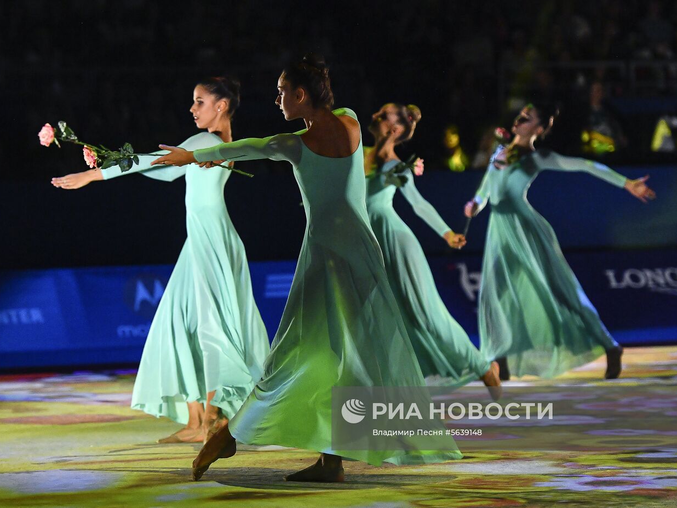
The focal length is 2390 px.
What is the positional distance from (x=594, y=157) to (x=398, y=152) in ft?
6.44

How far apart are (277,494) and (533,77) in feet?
49.7

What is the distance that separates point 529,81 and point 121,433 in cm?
1150

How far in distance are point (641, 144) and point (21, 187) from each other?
21.2ft

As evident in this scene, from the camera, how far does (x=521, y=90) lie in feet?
80.0

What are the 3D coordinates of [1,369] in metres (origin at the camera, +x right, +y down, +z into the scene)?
(-2.91, 0.99, 20.60)

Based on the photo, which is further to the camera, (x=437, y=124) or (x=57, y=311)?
(x=437, y=124)

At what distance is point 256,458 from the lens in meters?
12.0

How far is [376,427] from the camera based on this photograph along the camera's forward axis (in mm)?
10008

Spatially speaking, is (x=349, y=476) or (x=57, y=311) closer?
(x=349, y=476)

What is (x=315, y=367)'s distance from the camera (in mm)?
10203

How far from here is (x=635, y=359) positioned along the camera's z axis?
20742 mm

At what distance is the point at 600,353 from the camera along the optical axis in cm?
1757

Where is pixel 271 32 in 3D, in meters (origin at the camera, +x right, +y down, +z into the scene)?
(-0.76, -2.50, 27.06)

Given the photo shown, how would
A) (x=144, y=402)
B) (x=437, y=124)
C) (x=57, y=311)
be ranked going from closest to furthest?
(x=144, y=402) → (x=57, y=311) → (x=437, y=124)

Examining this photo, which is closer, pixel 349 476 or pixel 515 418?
pixel 349 476

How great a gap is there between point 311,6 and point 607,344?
36.1 ft

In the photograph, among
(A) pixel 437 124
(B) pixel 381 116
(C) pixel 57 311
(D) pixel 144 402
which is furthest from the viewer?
(A) pixel 437 124

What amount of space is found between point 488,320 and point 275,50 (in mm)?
9803

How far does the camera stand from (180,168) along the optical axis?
1328cm

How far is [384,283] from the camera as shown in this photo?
10.4m

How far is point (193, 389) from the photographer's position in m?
13.1

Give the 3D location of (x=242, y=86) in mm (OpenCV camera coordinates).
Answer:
(-954, -1673, 23857)
